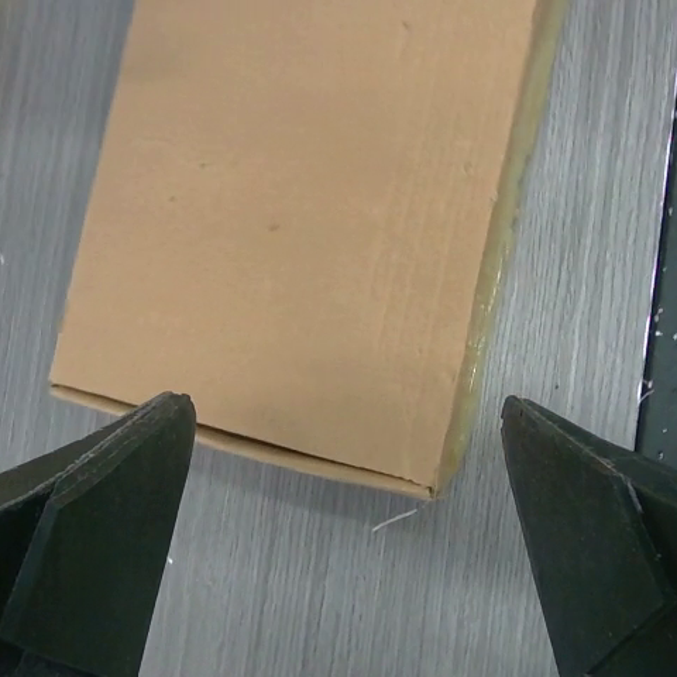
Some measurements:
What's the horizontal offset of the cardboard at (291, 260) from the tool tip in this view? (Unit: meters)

0.023 m to the left

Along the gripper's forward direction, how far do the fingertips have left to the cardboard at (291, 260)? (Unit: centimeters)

8.5 cm

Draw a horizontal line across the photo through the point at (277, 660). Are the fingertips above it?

yes

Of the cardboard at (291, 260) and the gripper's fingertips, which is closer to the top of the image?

the cardboard at (291, 260)

